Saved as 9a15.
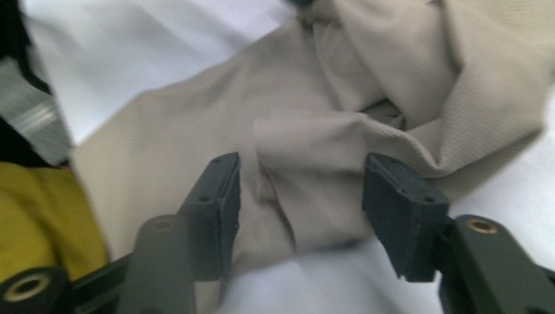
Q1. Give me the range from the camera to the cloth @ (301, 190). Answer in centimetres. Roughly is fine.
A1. 10

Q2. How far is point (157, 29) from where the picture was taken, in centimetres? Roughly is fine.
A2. 19

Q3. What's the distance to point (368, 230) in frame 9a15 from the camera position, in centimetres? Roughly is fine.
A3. 10

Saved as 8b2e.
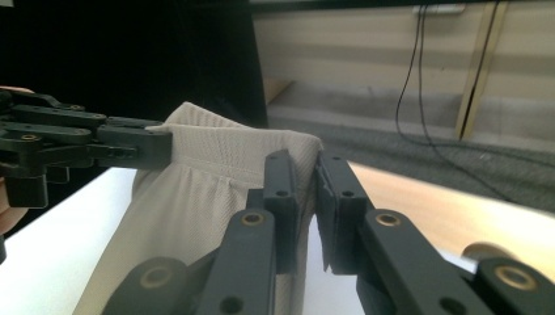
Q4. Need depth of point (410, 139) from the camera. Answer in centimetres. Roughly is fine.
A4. 143

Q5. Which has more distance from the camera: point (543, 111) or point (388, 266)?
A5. point (543, 111)

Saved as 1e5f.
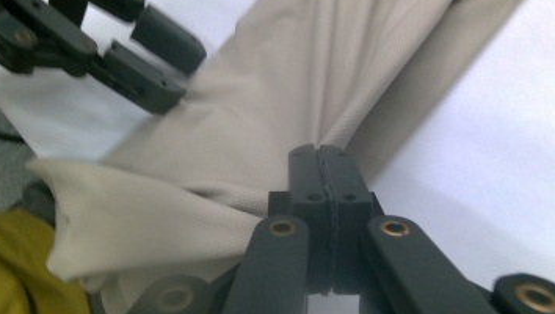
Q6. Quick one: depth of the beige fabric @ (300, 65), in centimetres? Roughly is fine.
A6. 17

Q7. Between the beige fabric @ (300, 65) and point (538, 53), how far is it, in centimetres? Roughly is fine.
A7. 12

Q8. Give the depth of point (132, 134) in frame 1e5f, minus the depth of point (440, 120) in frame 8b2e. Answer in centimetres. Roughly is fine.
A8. -132

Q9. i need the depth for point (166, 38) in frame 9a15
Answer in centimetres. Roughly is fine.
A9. 19

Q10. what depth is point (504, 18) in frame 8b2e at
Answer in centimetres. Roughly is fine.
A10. 102

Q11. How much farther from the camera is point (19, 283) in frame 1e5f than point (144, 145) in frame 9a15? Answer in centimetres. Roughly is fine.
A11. 11

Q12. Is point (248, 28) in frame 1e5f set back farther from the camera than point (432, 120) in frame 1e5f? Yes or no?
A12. Yes.

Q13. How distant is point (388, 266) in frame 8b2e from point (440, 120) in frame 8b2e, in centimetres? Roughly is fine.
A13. 169

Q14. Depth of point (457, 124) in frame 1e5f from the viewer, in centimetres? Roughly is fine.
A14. 16

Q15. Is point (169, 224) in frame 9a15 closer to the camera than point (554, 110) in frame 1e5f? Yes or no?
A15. Yes.

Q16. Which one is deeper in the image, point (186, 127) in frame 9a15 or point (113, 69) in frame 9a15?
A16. point (113, 69) in frame 9a15

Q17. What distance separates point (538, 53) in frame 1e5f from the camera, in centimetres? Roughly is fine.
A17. 17

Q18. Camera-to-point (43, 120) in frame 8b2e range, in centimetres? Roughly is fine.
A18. 17

